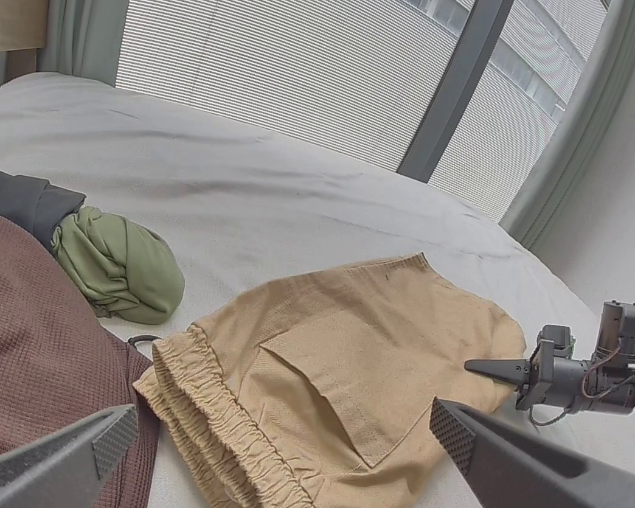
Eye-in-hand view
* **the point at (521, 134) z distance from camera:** 1513 millimetres
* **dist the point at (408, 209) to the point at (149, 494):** 843 millimetres
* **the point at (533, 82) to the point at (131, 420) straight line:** 1996 millimetres
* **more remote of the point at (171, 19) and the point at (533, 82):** The point at (533, 82)
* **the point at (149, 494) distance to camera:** 134 millimetres
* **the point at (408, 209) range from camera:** 860 millimetres
